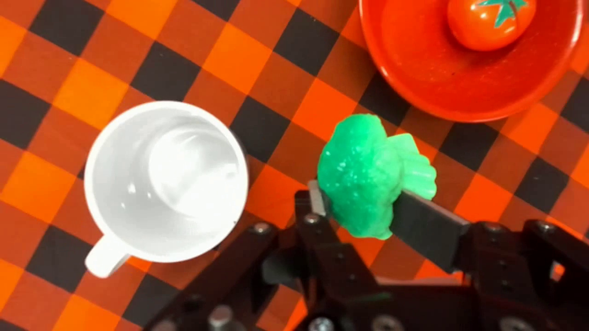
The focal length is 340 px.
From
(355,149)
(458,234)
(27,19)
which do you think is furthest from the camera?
(27,19)

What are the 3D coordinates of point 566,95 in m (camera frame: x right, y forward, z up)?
(0.247, 0.308, 0.065)

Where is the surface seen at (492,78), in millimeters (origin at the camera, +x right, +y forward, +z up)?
(163, 280, 73)

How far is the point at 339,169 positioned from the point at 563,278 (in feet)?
0.290

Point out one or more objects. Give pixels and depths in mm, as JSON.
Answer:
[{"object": "bowl", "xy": [453, 94], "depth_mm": 279}, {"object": "white mug", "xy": [166, 184], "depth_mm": 272}]

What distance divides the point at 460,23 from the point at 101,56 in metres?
0.282

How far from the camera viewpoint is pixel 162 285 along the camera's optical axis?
281mm

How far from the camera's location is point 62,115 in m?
0.266

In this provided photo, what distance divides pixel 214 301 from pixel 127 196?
0.171m

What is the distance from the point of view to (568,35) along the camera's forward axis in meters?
0.242

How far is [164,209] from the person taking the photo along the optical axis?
0.871ft

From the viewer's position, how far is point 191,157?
275 mm

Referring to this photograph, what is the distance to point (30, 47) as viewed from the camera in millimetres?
262

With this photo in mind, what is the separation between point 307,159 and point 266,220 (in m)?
0.063

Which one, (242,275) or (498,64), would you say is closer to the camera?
(242,275)

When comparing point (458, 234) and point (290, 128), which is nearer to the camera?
point (458, 234)

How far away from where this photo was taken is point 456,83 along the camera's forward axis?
29.0cm

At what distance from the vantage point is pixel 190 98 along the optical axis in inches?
10.83
